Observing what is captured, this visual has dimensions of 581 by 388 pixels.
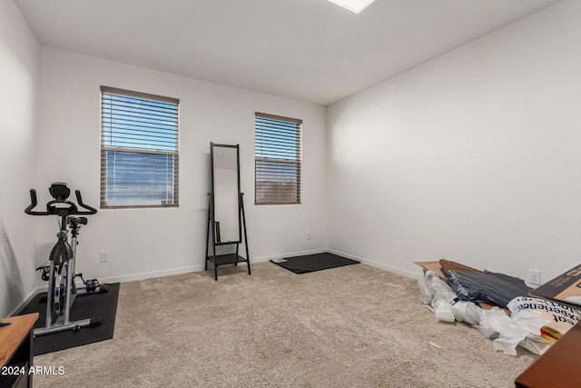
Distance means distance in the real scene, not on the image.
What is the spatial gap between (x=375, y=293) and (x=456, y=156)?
70.9 inches

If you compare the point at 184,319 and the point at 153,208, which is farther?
the point at 153,208

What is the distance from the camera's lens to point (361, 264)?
14.0 ft

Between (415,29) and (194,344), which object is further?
(415,29)

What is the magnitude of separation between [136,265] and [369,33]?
383 cm

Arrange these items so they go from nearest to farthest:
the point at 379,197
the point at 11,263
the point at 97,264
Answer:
1. the point at 11,263
2. the point at 97,264
3. the point at 379,197

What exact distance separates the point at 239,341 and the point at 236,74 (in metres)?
3.27

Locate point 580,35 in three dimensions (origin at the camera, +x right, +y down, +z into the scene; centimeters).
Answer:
(239, -130, 225)

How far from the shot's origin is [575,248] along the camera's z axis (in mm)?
2262

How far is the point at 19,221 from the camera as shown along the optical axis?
2570 millimetres

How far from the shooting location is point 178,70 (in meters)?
3.63

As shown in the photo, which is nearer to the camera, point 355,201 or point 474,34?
point 474,34

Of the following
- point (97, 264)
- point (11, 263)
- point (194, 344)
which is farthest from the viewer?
point (97, 264)

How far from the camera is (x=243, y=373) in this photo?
5.55 ft

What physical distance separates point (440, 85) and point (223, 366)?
3.61 meters

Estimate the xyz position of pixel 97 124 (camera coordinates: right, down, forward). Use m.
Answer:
(-2.34, -0.84, 3.31)

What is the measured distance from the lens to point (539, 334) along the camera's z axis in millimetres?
1871

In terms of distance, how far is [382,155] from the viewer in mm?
4016

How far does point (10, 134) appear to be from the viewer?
2330mm

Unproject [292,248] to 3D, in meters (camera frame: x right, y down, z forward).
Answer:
(0.04, 0.95, 4.75)

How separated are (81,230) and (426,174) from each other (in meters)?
4.23

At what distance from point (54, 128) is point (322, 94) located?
3.62 meters

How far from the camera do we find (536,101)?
2496 mm
